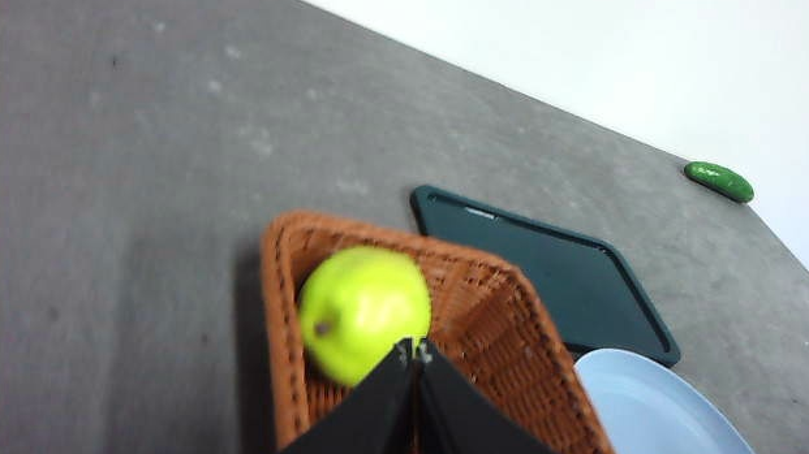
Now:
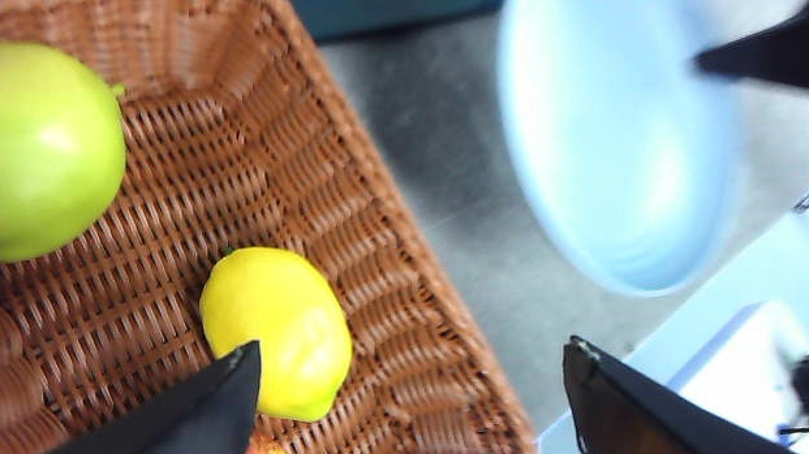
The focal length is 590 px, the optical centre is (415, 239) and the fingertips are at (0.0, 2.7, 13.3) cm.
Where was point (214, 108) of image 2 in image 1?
[459, 352]
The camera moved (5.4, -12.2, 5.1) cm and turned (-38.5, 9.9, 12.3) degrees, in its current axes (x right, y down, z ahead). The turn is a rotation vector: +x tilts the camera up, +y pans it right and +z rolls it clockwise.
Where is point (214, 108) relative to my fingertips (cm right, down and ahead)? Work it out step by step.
In image 1: (459, 352)
Lens distortion: small
Corrected for the turn = (459, 352) rotated by (38.5, -9.9, -12.3) degrees = (331, -70)
Parallax in y = -70 - 108 = -178 px
Pixels from centre = -70 - 239 = -309 px
Depth = (focal length * move down - pixels from centre * move ahead) / parallax = (590 * (-12.2) - (-309) * 5.1) / (-178) = (-7198 - (-1575.9)) / (-178) = -5622.1 / (-178) = 31.6 cm
Right of the camera = (x - centre x) * depth / focal length = (214 - 415) * 31.6 / 590 = -10.8 cm
Down from the camera = (y - centre y) * depth / focal length = (108 - 239) * 31.6 / 590 = -7.0 cm
From the fingertips = (right, down, depth) - fingertips = (-10.8, -7.0, 31.6) - (0.0, 2.7, 13.3) = (-10.8, -9.7, 18.3) cm
Would the fingertips close on that exact spot? no
